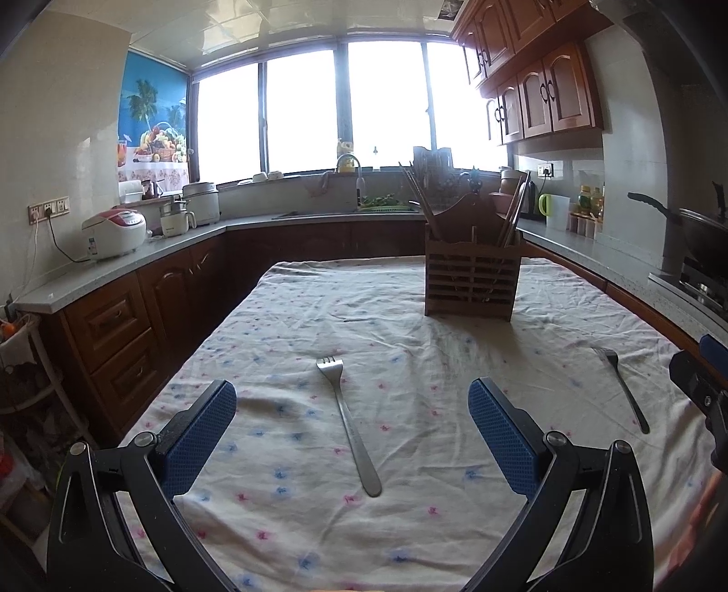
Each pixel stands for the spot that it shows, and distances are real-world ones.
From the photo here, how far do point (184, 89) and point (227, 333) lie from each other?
2.530 m

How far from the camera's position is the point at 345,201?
184.6 centimetres

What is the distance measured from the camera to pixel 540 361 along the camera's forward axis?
0.281 meters

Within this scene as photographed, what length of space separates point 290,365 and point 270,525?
193 mm

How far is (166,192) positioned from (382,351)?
2135 millimetres

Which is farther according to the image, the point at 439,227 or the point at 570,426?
the point at 439,227

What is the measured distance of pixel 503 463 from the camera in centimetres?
7.0

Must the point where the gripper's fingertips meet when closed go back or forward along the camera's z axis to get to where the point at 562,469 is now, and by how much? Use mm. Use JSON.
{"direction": "back", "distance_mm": 84}

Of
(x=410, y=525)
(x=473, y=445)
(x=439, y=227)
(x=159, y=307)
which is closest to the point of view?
(x=410, y=525)

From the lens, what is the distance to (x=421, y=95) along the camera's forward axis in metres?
1.694

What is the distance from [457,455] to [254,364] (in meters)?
0.240

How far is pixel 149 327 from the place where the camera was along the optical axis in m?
0.873

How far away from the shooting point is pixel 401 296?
487 millimetres

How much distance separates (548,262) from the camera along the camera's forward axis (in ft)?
2.058

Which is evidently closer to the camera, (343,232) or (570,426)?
(570,426)

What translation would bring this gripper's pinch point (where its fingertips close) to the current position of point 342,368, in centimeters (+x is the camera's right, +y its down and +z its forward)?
(-0.8, 3.8, 15.7)

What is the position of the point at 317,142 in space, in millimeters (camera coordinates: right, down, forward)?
(-251, -1203, 1914)

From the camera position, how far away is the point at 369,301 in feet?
1.566

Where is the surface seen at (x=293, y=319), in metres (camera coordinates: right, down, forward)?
(-0.087, 0.032, 0.423)

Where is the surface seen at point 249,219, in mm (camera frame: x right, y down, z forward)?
(-641, -508, 1666)

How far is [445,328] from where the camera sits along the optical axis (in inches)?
14.85

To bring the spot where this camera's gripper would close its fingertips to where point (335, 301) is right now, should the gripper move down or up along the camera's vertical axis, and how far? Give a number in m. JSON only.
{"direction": "up", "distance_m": 0.031}

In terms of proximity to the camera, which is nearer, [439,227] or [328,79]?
[439,227]

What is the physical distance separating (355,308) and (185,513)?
370 millimetres

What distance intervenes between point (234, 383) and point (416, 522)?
22.9cm

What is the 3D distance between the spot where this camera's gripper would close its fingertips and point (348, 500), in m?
0.106

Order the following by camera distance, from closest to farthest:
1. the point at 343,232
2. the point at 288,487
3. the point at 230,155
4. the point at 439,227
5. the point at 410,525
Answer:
the point at 410,525 → the point at 288,487 → the point at 439,227 → the point at 343,232 → the point at 230,155
